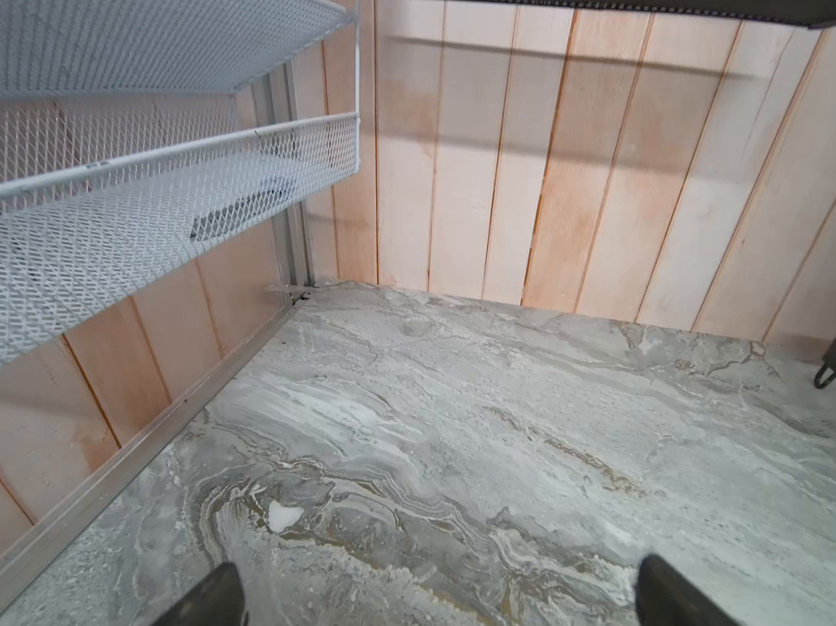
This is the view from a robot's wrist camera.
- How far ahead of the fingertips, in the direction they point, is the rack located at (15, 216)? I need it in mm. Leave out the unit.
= 73
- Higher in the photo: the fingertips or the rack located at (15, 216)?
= the rack located at (15, 216)
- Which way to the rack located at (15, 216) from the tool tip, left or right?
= left
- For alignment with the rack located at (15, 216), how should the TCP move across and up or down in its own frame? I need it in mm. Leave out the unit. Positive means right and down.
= -134, -68
